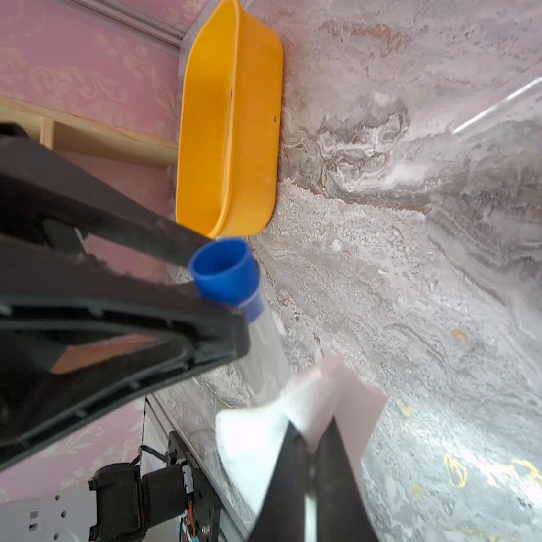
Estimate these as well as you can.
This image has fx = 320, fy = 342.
[request] Would shifting the white wipe to the left, in the camera's view, reduce its clearance from the blue cap at <225, 282>?
[reply] Yes.
[request] To drag the white wipe away from the blue cap at <225, 282>, should I pull it rightward in the picture?
[reply] Yes.
